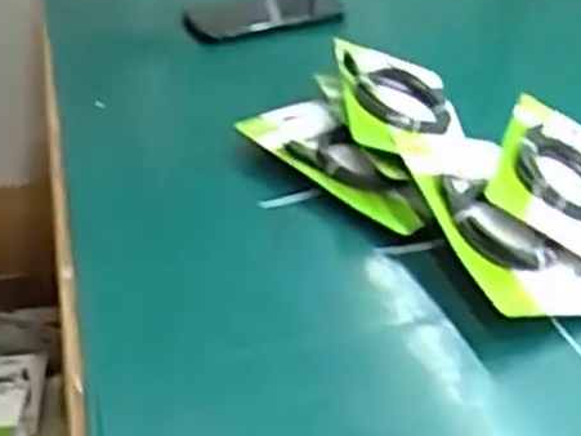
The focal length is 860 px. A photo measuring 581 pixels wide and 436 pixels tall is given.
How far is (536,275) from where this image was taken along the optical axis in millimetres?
548

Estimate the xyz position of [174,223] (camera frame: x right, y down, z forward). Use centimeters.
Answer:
(-14.0, 0.7, 104.8)

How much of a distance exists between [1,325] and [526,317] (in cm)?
93.8

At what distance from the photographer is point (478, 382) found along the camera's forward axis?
502 mm

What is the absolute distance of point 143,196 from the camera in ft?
3.933

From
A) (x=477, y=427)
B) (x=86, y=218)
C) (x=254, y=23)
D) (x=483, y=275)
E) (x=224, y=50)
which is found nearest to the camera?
(x=477, y=427)

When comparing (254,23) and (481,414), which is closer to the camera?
(481,414)

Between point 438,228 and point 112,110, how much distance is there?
673mm

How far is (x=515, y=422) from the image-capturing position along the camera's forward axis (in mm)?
476

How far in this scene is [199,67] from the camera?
3.487ft

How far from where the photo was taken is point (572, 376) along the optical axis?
49.8cm

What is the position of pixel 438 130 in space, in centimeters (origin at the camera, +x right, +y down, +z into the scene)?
(11.3, -6.6, 65.7)

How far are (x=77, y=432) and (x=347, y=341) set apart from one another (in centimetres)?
17.5

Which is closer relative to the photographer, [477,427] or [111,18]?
[477,427]

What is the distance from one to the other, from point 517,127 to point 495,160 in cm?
5.2

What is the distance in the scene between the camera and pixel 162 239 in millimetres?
1056

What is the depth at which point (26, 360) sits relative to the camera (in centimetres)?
114.2

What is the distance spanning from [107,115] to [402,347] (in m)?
0.749

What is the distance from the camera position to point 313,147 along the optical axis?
68.2cm

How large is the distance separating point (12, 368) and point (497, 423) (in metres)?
0.800

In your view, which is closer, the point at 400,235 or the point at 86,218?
the point at 400,235

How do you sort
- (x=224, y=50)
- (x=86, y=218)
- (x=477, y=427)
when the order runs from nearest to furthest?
(x=477, y=427), (x=224, y=50), (x=86, y=218)

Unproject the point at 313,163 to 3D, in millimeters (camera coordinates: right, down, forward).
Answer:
(17, -41, 645)
